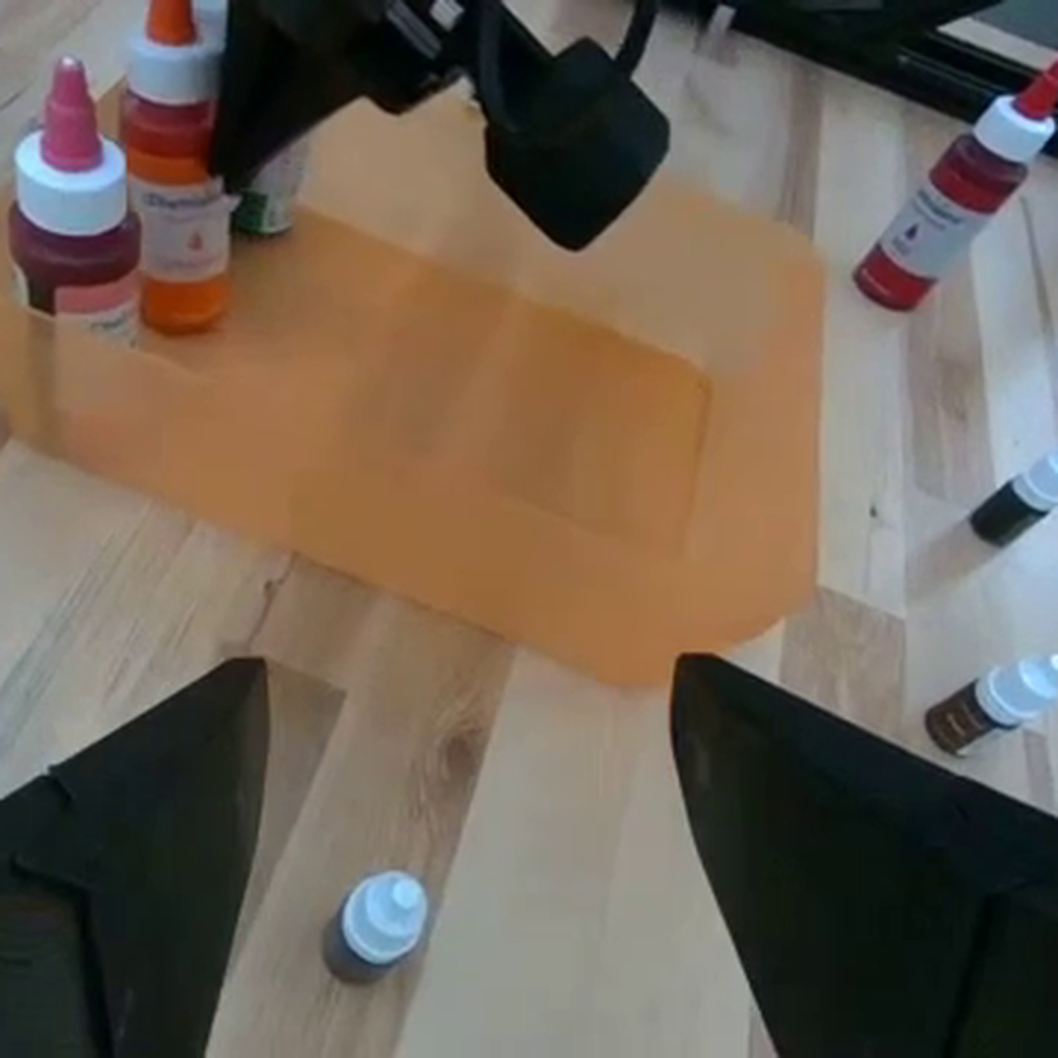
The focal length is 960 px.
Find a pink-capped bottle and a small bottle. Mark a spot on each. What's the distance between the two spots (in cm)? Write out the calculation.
Pink-capped bottle: at (74, 236), depth ≈ 24.5 cm
Small bottle: at (983, 166), depth ≈ 41.0 cm
Difference across the image ≈ 35.0 cm
Depth difference = 41.0 − 24.5 = 16.5 cm
Distance = √(difference across the image² + depth difference²) = √(35.0² + 16.5²) = 38.7 cm
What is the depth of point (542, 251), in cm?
39.3
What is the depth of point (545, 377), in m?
0.380
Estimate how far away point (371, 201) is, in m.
0.399
